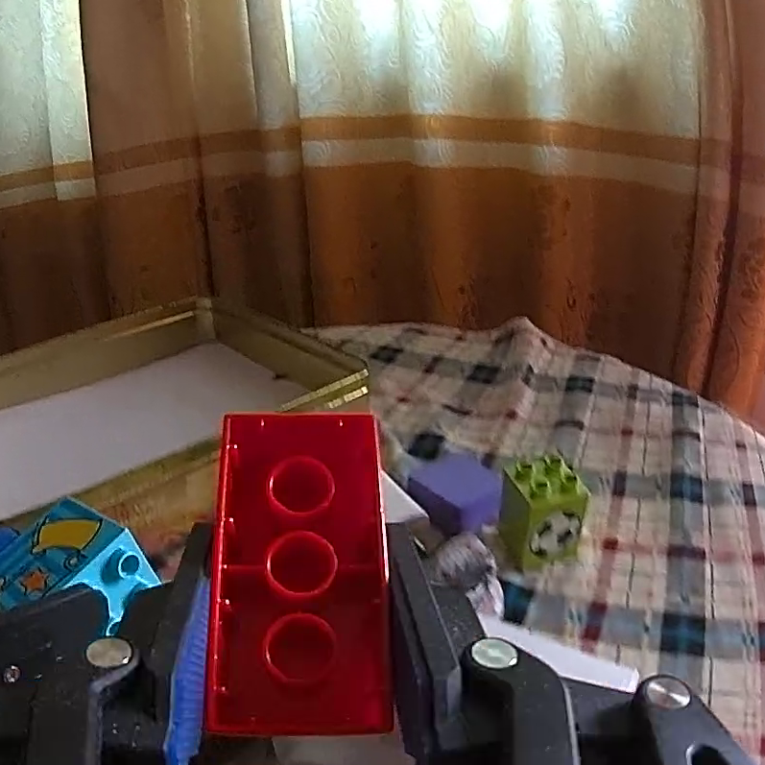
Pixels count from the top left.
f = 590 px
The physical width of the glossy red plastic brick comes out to 3.1 centimeters.
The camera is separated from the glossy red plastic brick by 10.3 centimeters.
